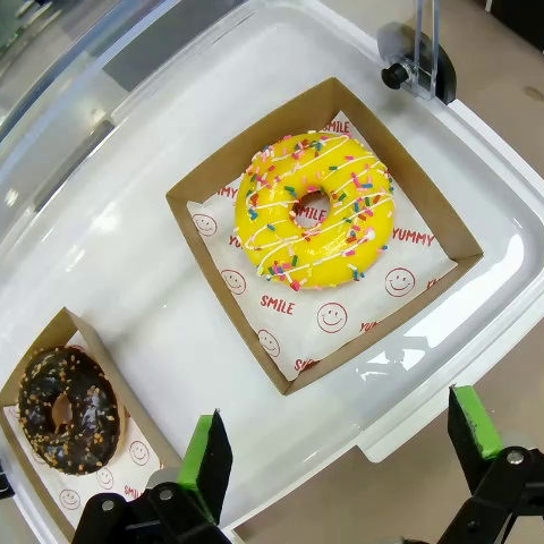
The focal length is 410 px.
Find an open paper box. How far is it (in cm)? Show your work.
Position in the image: (332, 322)
Edge pixels: (247, 130), (388, 332)
Size in the image = sqrt((388 - 247)**2 + (332 - 130)**2) = 246 px
Physical size ~ 14.5 cm
Depth = focal length * physical size / size in the image = 410 * 14.5 / 246 = 24.2 cm
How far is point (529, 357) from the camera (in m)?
0.223
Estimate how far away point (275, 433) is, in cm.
23.6
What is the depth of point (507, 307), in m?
0.211
